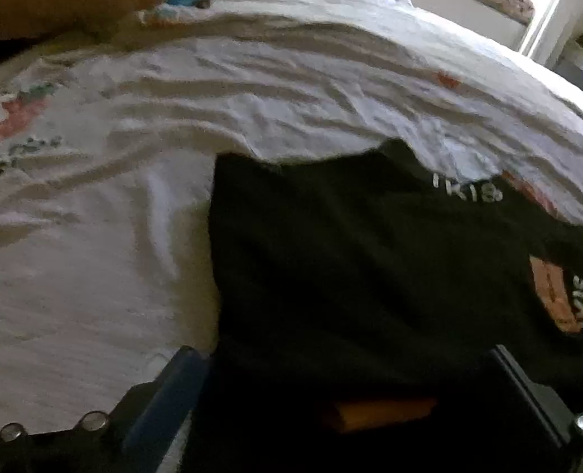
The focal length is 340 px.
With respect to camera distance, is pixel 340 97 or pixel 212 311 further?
pixel 340 97

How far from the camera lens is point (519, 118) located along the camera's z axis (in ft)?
1.535

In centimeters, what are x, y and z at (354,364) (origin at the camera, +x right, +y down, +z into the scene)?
(2.7, 5.6, 14.1)

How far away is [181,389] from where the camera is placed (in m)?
0.098

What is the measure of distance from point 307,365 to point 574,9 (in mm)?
3215

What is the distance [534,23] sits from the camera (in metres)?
1.849

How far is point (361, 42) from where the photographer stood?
0.489 m

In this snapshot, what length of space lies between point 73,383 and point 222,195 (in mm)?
139

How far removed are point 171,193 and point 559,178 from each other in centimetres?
47.4

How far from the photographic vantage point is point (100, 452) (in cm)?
5.9

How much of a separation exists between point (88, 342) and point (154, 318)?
3.9 centimetres

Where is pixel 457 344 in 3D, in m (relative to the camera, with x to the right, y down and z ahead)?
(0.085, 0.056, 0.157)

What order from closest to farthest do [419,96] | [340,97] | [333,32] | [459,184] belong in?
[459,184] → [340,97] → [419,96] → [333,32]

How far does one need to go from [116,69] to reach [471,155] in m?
0.430

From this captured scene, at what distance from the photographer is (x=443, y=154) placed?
0.343 metres

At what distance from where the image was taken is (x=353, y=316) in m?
0.163

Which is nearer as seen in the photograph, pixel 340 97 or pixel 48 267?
pixel 48 267

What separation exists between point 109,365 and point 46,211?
124mm

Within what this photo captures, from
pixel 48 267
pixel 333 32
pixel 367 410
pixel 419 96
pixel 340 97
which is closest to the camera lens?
pixel 367 410

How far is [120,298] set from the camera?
0.556 ft

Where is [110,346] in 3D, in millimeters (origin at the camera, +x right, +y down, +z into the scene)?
(-93, 53, 150)

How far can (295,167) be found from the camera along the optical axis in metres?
0.258

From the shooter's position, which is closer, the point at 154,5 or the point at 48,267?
the point at 48,267
